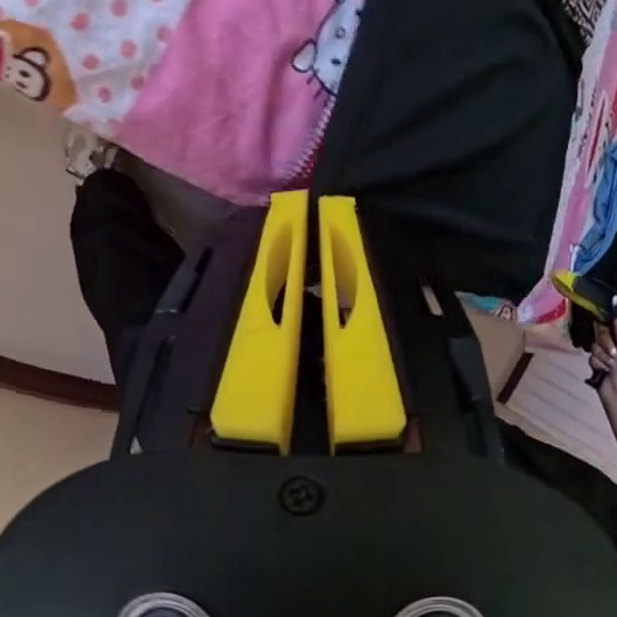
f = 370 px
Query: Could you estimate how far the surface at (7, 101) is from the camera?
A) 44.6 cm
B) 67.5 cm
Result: A)
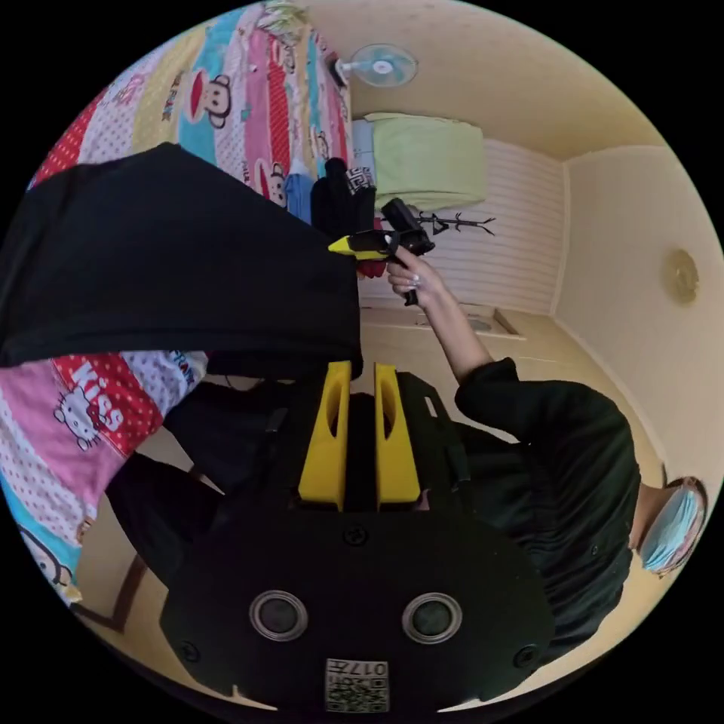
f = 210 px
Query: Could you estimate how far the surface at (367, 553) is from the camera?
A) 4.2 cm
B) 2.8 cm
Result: A)
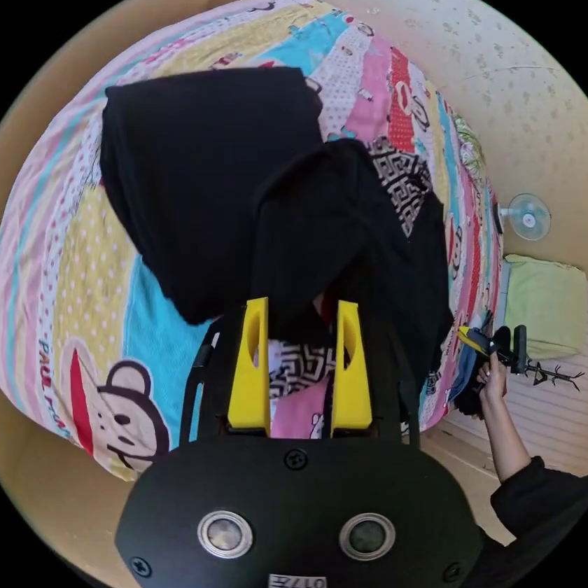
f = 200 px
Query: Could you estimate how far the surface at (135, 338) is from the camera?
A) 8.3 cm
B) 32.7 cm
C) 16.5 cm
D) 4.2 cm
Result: C)
